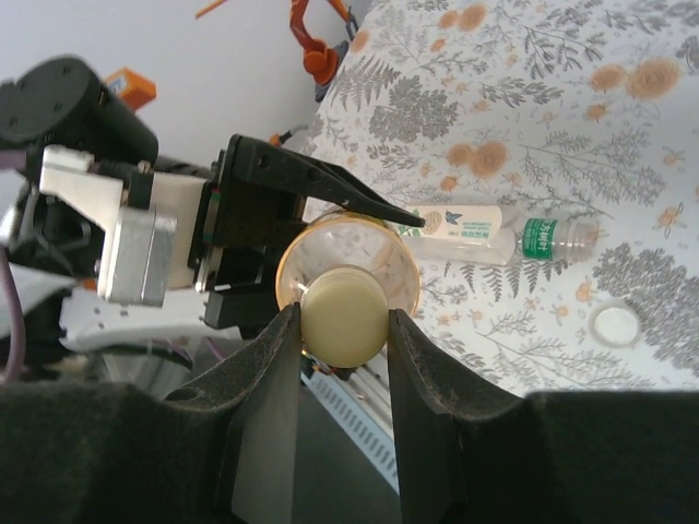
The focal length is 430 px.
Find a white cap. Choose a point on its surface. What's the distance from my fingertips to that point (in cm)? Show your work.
Where the fingertips would meet: pixel (346, 315), depth ≈ 14.9 cm
White cap: pixel (615, 322), depth ≈ 39.0 cm
Ahead = object depth − fingertip depth = 39.0 − 14.9 = 24.1 cm
Right of the fingertips ≈ 24.3 cm
Down from the fingertips ≈ 3.8 cm
Distance = √(ahead² + right² + down²) = √(24.1² + 24.3² + 3.8²) = 34.4 cm
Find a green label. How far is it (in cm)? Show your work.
Location: (537, 239)
Edge pixels: (535, 259), (541, 220)
Span in pixels = √((541 − 535)² + (259 − 220)²) = 39 px
True span ≈ 3.8 cm
Distance = focal length × true span / span in pixels = 430 × 3.8 / 39 = 41.9 cm
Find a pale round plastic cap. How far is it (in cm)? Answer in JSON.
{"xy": [343, 305], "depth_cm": 13.9}
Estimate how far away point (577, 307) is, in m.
0.414
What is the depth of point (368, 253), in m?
0.185
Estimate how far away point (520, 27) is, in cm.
53.0
